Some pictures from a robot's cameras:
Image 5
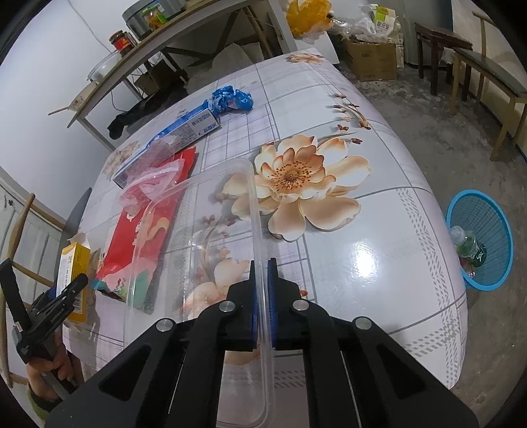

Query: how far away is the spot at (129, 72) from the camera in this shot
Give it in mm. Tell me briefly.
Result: About 885 mm from the camera.
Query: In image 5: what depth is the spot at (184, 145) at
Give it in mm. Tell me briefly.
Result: Its depth is about 275 mm.
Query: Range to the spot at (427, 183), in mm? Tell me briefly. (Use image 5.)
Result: It's about 151 mm away.
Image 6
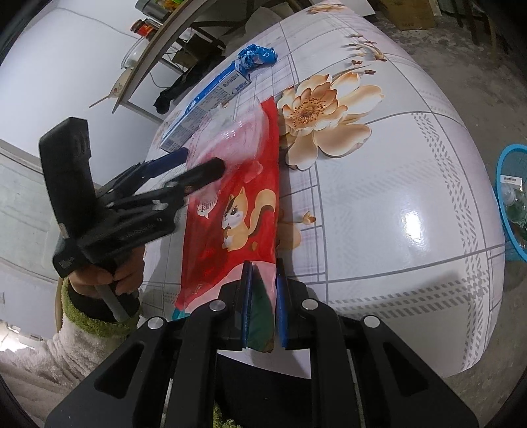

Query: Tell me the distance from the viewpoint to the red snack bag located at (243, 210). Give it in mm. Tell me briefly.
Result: Roughly 156 mm from the viewpoint.
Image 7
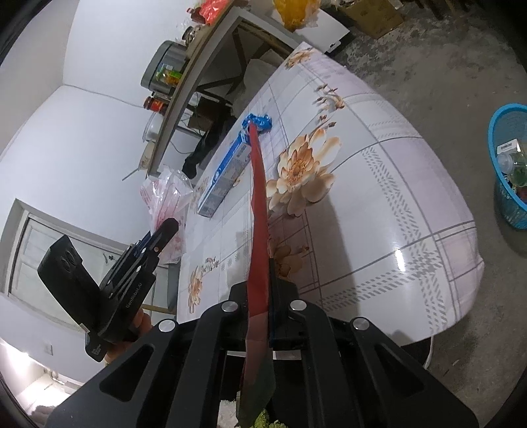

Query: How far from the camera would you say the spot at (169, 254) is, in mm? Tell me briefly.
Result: It's about 214 mm away.
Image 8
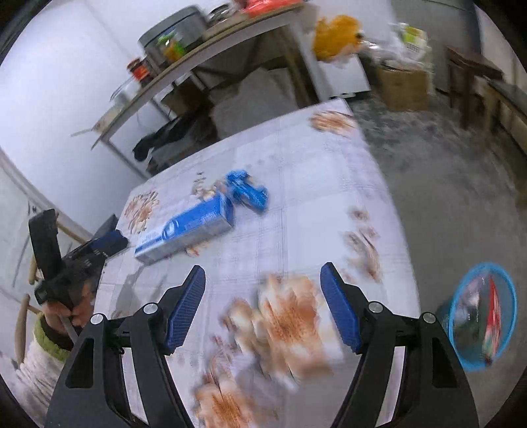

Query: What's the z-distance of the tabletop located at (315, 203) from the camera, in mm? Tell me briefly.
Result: 247 mm or so.
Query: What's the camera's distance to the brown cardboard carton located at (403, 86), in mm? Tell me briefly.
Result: 774 mm or so.
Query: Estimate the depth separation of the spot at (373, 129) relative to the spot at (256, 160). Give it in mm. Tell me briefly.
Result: Roughly 585 mm.
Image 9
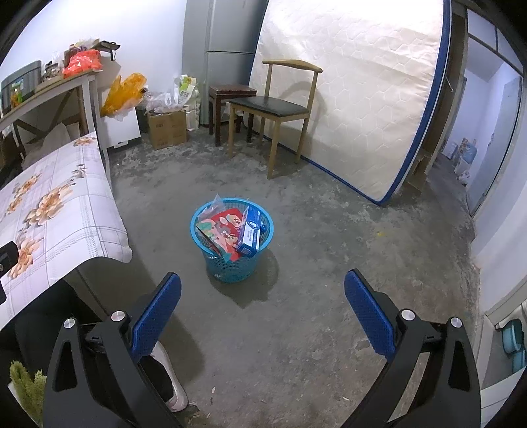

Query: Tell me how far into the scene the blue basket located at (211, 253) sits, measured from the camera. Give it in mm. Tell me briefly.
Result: About 537 mm.
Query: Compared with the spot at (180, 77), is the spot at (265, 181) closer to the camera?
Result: yes
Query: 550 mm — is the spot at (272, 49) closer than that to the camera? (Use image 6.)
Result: yes
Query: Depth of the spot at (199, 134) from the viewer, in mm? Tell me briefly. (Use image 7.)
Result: Somewhere near 1587 mm.
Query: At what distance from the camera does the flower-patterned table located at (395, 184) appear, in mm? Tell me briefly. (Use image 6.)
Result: 96 mm from the camera.
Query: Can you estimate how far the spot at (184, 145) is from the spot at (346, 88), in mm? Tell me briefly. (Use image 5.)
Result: Roughly 258 mm.
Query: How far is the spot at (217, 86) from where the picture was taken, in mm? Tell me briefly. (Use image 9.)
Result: I'd say 1321 mm.
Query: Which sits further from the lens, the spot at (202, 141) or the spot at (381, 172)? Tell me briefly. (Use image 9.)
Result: Looks like the spot at (202, 141).
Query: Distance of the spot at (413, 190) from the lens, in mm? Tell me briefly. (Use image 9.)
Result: It's 1493 mm away.
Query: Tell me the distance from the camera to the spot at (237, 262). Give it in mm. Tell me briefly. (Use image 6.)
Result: That's 142 mm.
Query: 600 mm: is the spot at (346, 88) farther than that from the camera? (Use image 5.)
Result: no
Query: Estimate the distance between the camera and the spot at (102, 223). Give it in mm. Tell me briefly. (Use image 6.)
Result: Its depth is about 110 mm.
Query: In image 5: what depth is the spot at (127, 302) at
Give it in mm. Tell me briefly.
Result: That's 167 mm.
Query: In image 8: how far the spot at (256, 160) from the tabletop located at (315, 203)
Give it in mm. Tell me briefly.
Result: roughly 164 mm
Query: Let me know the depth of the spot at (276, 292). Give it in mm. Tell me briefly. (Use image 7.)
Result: Depth: 92 mm.
